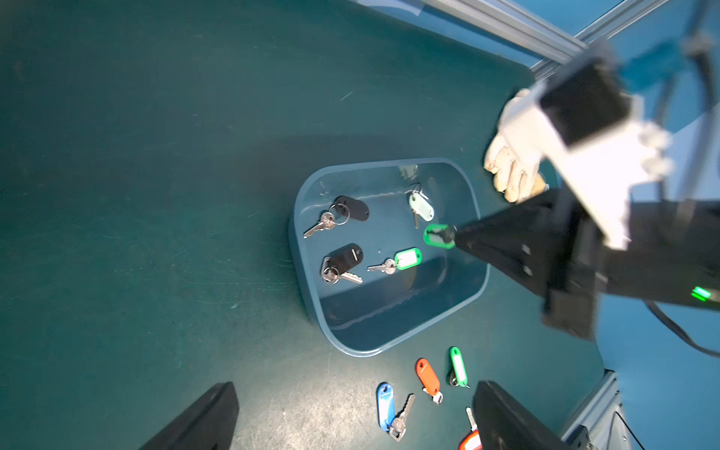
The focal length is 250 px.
Input: Measuring horizontal pixel position from the image's left edge, is the green-tagged key seen at x=458, y=375 nearer to that edge than the black-tagged key seen at x=346, y=257?
Output: no
Input: Scanning the image like a line of Arabic text, which would you come to first, the green-tagged key seen at x=458, y=375 or the black-tagged key seen at x=346, y=257?
Output: the green-tagged key
